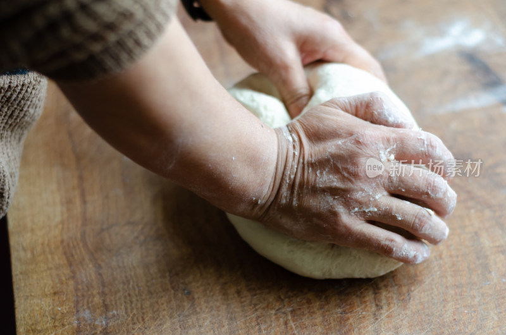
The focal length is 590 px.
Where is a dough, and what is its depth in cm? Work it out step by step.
Position in the image: (278, 116)
Endpoints: (307, 67), (316, 277)
Apparent size = sqrt((316 - 307)^2 + (277 - 67)^2) = 210 px
Physical size ≈ 19.0 cm
Depth = focal length * physical size / apparent size = 590 * 19.0 / 210 = 53.4 cm
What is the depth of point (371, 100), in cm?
49.9
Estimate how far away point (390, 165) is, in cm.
48.2
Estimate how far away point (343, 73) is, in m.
0.565
